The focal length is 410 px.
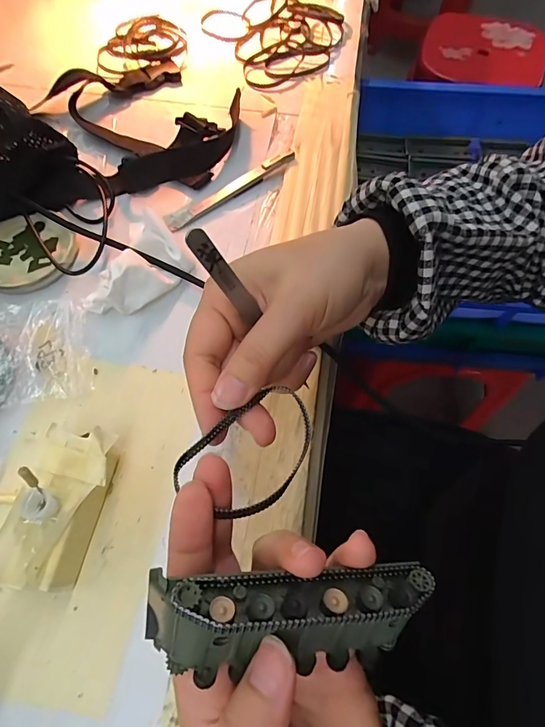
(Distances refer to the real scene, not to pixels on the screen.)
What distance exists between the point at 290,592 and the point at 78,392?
206 millimetres

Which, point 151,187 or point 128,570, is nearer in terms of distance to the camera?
point 128,570

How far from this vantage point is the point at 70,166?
1.137 feet

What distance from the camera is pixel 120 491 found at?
257mm

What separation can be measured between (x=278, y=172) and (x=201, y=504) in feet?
1.026

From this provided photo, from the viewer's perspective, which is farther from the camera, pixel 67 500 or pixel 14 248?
pixel 14 248

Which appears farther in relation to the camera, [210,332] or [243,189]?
[243,189]

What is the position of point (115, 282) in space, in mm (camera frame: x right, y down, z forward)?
(-112, -58, 293)

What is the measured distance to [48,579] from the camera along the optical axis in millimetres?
210

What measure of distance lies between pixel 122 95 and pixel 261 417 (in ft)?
1.306

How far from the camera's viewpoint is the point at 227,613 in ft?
0.419

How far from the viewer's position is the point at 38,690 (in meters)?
0.215

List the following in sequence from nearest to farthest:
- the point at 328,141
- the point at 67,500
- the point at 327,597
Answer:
the point at 327,597 < the point at 67,500 < the point at 328,141

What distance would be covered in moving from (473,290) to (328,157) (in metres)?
0.187

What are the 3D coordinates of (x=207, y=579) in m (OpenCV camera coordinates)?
(-0.021, 0.071, 0.135)

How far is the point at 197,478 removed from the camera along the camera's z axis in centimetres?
16.0

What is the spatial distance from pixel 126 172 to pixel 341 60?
276 millimetres

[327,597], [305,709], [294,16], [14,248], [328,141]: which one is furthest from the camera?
[294,16]

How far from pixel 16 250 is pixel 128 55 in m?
0.261

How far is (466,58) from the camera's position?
106.6 cm

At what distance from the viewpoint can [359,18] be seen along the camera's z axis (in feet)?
1.604

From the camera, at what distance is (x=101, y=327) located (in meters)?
0.305

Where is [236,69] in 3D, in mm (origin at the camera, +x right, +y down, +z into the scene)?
(-38, -312, 437)
